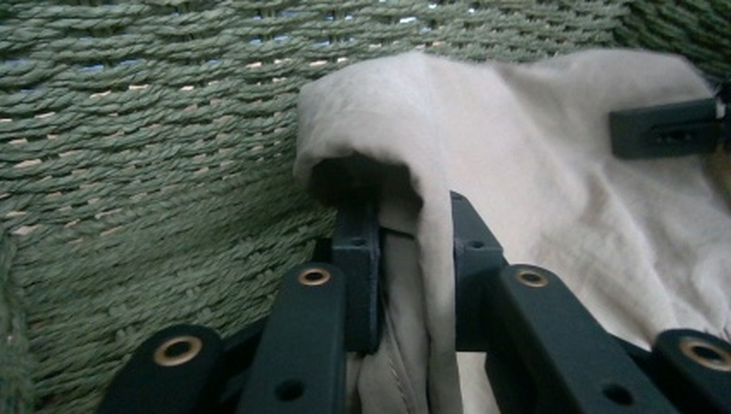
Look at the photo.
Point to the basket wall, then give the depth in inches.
(130,173), 5.7 inches

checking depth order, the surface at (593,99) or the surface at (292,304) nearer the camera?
surface at (292,304)

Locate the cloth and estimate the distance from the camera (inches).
(554,173), 7.4 inches

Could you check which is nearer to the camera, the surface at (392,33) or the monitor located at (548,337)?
No monitor in this image

